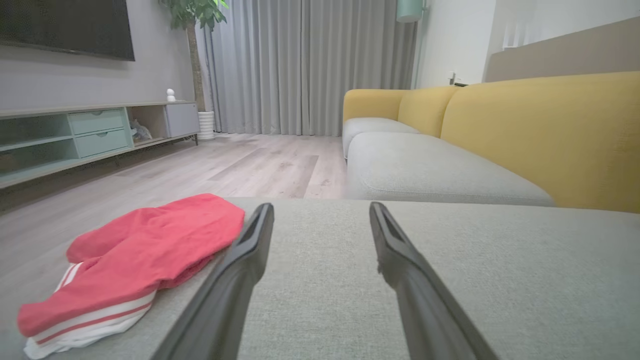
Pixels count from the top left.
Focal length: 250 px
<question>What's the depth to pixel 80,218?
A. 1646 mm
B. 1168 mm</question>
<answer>B</answer>
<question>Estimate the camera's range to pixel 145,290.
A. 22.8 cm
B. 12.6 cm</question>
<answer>A</answer>
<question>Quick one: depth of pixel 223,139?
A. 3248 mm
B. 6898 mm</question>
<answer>A</answer>
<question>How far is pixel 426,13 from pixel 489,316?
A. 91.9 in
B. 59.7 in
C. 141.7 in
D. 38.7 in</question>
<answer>C</answer>
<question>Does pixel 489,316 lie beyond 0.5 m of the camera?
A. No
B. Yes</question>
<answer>A</answer>
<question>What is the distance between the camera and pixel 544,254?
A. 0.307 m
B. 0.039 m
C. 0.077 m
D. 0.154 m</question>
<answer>A</answer>
